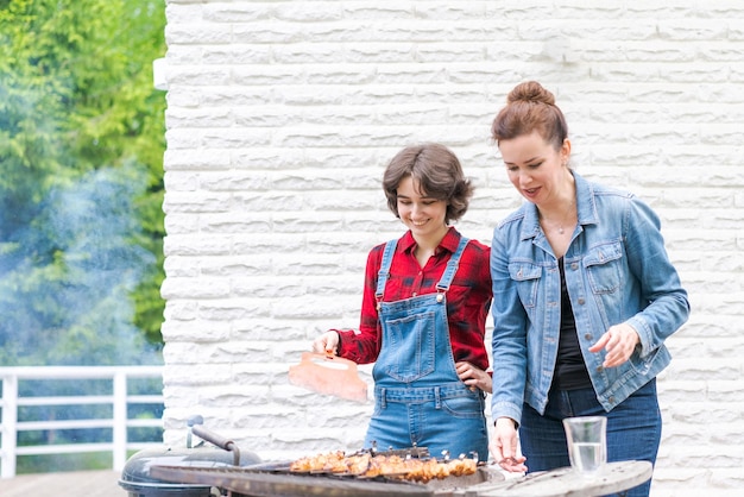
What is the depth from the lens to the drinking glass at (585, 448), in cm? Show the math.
Opposite edges: (586, 416), (586, 474)
Real span parallel to the image plane ≈ 12.3 cm
Span in the image = 474 − 416 = 58 px
Focal length ≈ 2250 px
Distance from the camera = focal length × real span / span in the image = 2250 × 12.3 / 58 = 477.2 cm
